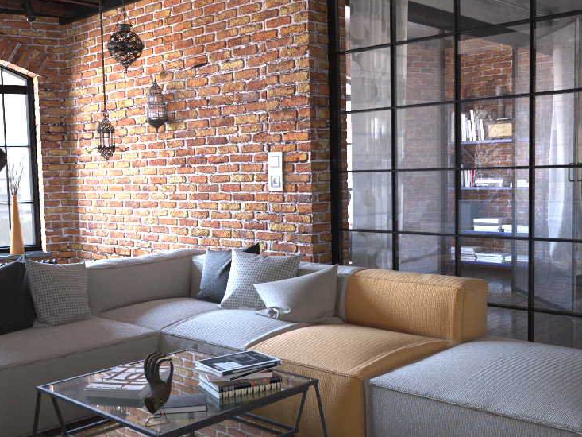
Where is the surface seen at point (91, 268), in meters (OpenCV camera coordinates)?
(-1.23, 0.31, 4.28)

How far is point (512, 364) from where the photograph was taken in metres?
2.86

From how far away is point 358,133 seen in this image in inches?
175

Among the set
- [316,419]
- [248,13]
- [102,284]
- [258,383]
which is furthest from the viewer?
[248,13]

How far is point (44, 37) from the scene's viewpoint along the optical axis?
248 inches

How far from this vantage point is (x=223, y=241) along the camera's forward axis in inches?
199

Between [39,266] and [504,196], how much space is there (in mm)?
2545

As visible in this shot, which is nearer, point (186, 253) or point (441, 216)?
point (441, 216)

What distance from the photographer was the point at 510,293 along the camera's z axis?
3842mm

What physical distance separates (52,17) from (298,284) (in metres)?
3.94

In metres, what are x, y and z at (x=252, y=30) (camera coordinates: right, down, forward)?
(-0.26, -1.26, 4.73)

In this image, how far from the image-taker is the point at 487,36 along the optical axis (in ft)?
12.6

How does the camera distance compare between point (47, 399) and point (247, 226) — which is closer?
point (47, 399)

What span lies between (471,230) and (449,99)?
746 millimetres

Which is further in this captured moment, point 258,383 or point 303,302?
point 303,302

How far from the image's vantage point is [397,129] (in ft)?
14.0

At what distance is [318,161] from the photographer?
14.8ft

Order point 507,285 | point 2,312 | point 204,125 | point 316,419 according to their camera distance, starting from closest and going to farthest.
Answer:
point 316,419
point 2,312
point 507,285
point 204,125

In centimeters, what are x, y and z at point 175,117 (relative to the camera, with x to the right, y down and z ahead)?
(-89, -77, 535)

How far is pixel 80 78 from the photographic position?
6.20 m

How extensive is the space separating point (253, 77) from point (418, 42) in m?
1.18

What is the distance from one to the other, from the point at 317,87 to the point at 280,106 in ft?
0.93

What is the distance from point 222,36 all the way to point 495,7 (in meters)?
1.94
